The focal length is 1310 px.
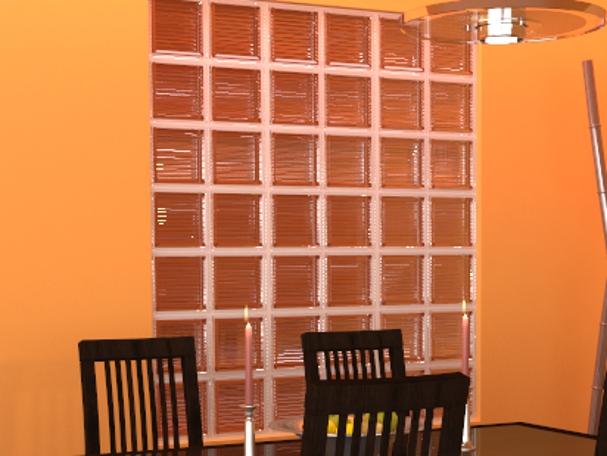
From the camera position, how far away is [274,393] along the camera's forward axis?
3764 mm

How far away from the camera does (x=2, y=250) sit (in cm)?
341

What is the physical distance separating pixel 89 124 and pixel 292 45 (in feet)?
2.18

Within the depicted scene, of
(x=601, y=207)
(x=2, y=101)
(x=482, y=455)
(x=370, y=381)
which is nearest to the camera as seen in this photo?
(x=370, y=381)

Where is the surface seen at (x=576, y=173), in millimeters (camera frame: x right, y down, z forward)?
(885, -174, 4253)

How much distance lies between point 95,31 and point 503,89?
132 cm

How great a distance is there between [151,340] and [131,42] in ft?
3.03

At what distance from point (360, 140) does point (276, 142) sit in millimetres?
277

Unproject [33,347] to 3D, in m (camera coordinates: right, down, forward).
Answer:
(-0.71, 0.32, 3.44)

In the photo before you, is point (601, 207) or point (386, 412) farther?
point (601, 207)

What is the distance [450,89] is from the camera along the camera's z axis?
13.3ft

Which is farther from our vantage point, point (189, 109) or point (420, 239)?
point (420, 239)

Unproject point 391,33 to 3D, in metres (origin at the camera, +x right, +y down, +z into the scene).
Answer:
(0.26, -0.58, 3.97)

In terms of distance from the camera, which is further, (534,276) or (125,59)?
(534,276)

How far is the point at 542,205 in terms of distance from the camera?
419cm

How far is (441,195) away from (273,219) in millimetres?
576

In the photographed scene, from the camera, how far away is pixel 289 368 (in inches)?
149

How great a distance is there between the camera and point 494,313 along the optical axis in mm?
4099

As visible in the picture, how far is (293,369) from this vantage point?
3.79 meters

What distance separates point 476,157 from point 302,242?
0.67m

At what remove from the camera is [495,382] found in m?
4.10

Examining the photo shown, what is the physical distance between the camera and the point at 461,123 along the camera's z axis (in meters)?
4.08

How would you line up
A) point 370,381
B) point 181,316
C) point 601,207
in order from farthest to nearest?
point 601,207 > point 181,316 > point 370,381
